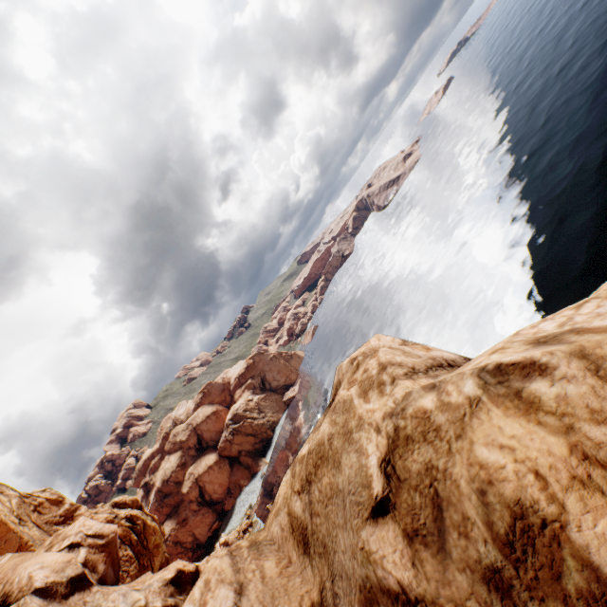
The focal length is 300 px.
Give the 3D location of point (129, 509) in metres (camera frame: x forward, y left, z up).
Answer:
(40.94, 23.48, -27.82)

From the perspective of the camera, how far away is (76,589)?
643 centimetres

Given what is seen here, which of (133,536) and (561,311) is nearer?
(561,311)

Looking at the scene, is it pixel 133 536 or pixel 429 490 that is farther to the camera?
pixel 133 536

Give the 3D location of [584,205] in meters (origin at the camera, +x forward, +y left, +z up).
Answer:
(40.53, -37.55, 13.11)

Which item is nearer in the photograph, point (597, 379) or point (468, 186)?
point (597, 379)

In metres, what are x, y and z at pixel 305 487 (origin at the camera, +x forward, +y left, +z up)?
(4.48, -0.04, -2.71)

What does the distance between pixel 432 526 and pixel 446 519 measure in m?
0.17

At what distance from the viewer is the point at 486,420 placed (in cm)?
216

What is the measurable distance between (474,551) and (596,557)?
69cm

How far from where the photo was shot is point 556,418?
186 cm

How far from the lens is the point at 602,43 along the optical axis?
58969 millimetres

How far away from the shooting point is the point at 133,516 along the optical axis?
131 ft

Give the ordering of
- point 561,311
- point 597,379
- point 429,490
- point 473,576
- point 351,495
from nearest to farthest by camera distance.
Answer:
1. point 597,379
2. point 473,576
3. point 429,490
4. point 561,311
5. point 351,495

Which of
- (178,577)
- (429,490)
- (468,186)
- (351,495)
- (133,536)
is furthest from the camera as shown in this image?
(468,186)

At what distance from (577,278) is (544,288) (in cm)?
358

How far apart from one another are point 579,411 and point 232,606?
13.7 ft

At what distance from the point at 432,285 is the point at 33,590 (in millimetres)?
67768

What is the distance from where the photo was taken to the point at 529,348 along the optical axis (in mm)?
2287

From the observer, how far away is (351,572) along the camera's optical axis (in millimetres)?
2859

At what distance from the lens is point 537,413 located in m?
1.95

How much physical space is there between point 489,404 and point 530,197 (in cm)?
6472

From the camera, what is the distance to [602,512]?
154cm
